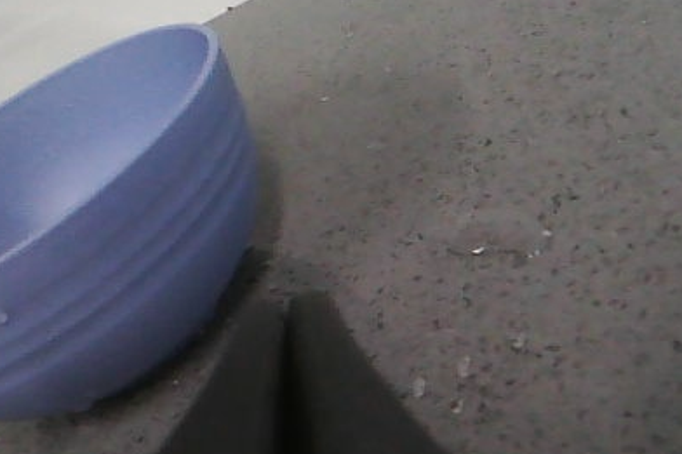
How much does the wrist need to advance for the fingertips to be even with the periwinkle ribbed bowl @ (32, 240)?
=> It's 78 mm.
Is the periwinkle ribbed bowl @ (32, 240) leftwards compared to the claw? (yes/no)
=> yes
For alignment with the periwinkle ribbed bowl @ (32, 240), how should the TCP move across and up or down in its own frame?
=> Move 59 mm left and 23 mm down.
